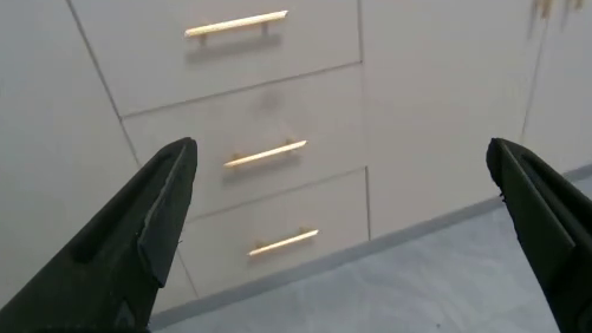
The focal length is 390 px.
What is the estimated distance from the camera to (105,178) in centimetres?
63.1

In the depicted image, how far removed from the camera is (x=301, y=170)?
2.390ft

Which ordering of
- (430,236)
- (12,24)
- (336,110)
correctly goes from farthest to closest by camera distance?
(430,236) → (336,110) → (12,24)

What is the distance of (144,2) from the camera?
51.5 cm

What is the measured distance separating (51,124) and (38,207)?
0.149 metres

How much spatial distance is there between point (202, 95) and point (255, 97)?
0.083 meters

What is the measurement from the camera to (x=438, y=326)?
0.820 m

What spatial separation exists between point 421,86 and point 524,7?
246 mm

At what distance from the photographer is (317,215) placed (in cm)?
79.7

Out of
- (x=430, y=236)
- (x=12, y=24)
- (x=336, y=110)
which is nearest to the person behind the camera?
(x=12, y=24)

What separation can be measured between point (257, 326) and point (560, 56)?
0.872 metres

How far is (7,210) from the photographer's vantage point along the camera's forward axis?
2.013 ft

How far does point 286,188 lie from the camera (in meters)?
0.739

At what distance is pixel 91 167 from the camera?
614mm

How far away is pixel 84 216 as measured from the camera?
25.83 inches

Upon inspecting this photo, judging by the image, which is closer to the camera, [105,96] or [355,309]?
[105,96]

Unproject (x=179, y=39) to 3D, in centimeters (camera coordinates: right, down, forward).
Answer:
(-16.5, -18.0, 55.2)

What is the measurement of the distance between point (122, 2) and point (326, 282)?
2.325ft

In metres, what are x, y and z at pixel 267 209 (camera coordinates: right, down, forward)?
(-0.053, 0.083, 0.753)

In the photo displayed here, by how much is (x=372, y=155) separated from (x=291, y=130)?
0.612 ft

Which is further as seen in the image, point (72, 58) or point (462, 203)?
point (462, 203)

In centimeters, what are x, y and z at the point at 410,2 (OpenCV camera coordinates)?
(19.1, -27.3, 62.7)
